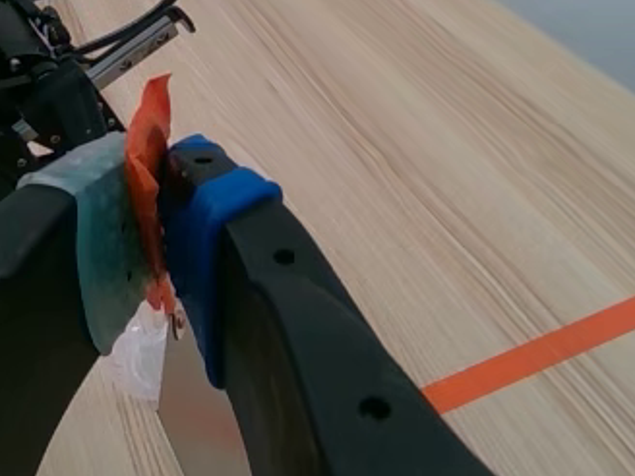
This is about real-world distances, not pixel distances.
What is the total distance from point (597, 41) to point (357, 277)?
0.823 meters

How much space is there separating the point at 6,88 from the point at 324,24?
0.526m

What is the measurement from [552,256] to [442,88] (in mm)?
207

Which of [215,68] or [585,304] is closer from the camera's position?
[585,304]

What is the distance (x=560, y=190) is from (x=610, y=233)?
5.0 cm

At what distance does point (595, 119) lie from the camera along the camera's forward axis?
634 mm

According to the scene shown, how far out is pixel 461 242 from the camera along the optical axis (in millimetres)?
555

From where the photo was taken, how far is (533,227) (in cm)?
56.0

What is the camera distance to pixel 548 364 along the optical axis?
0.483m

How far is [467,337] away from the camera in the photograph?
50.0 cm

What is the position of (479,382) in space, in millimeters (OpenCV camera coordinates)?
(95, 85, 479)

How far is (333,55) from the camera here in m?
0.730

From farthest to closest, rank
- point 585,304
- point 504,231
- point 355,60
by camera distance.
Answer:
point 355,60
point 504,231
point 585,304

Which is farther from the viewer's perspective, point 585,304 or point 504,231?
point 504,231

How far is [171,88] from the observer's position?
2.352ft

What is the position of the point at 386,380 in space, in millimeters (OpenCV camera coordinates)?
(6, 13, 72)

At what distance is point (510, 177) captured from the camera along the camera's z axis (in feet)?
1.958

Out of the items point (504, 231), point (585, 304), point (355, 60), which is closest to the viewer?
point (585, 304)

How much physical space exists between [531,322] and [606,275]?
0.065m

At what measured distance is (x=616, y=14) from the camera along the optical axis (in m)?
1.136

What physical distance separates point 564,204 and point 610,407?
164 millimetres

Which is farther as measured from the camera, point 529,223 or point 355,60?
point 355,60

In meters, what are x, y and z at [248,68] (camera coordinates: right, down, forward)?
(-0.067, -0.165, 0.727)
